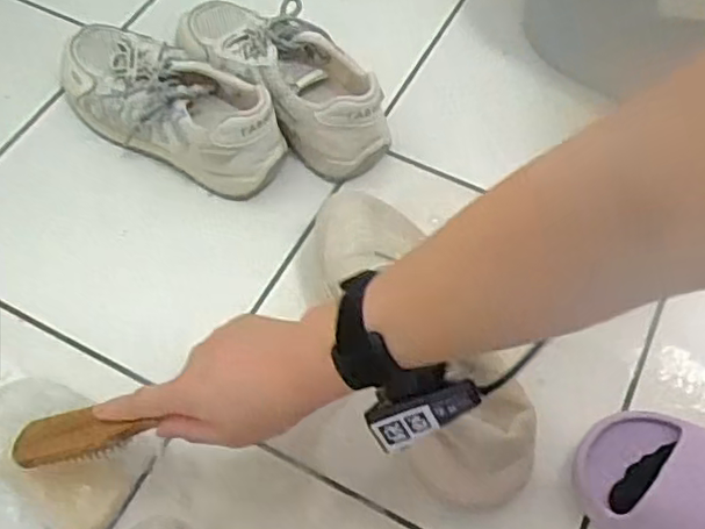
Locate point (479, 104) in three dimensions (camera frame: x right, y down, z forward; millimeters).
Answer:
(136, -172, 780)

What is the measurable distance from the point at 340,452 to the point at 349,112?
0.915 feet

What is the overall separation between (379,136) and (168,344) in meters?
0.26

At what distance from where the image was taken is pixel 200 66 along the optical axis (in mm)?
643

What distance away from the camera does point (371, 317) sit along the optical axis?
0.38 meters

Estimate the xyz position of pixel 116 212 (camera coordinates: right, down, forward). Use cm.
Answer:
(-21.0, -4.6, 64.6)

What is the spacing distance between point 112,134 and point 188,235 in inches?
5.25

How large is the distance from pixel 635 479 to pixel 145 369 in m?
0.40

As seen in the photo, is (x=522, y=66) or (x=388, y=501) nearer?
(x=388, y=501)

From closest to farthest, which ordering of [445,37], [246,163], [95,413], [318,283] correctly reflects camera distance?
[95,413], [318,283], [246,163], [445,37]

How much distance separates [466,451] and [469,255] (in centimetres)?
20.4

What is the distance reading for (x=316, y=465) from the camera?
534 millimetres

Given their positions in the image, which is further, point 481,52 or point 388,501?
point 481,52

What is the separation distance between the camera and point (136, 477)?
0.53 metres

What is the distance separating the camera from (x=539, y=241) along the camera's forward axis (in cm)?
30.3

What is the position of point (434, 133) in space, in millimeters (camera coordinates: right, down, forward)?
(89, -141, 780)

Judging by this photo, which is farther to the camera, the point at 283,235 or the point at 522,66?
the point at 522,66

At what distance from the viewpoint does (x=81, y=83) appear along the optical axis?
2.241ft

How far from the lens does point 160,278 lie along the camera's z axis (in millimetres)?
635

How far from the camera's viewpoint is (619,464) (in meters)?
0.53

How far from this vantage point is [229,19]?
69.8 cm

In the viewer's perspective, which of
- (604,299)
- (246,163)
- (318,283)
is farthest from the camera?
(246,163)

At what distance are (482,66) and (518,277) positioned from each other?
0.51 meters
